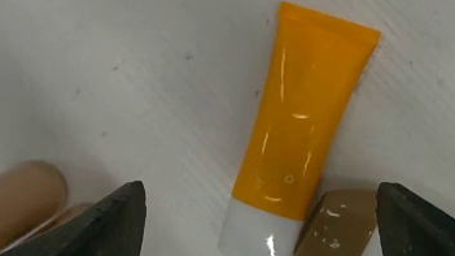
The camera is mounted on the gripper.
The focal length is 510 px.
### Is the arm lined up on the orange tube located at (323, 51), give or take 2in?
Yes

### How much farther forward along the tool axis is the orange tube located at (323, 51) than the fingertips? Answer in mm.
86mm

